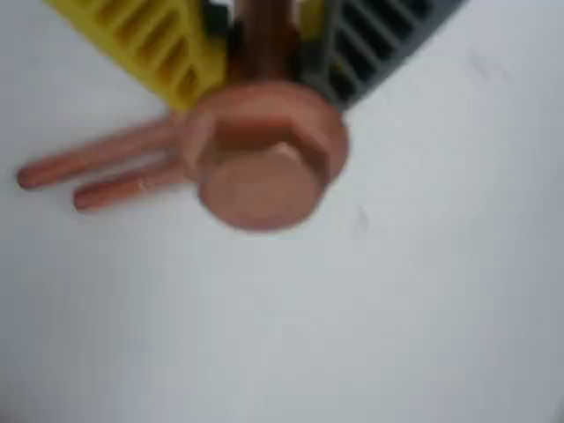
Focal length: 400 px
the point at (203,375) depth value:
26.8 cm
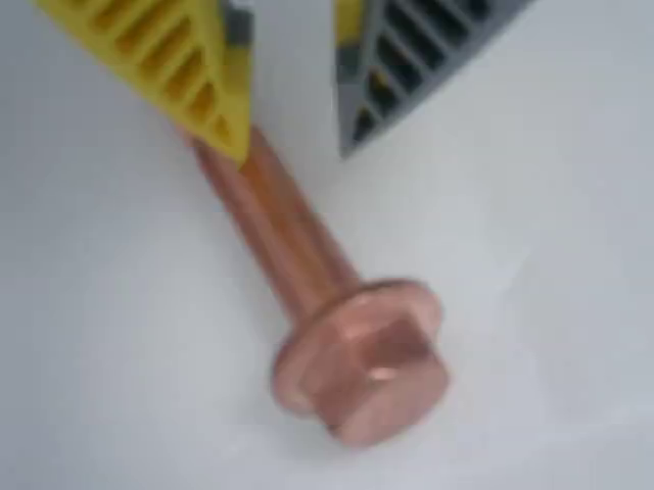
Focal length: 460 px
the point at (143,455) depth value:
14.6 cm
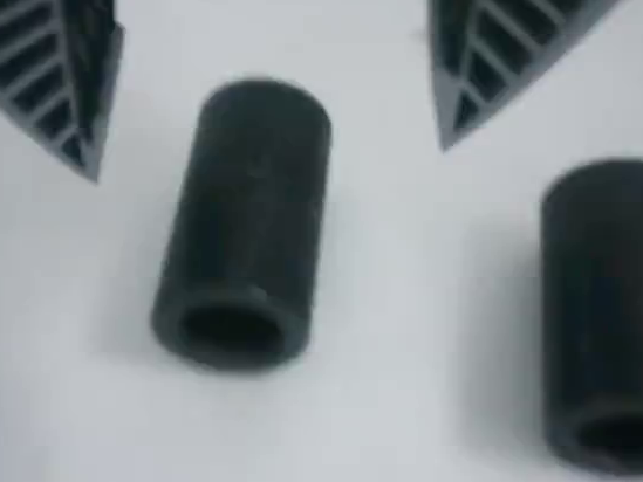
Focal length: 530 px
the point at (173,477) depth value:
25.8 cm
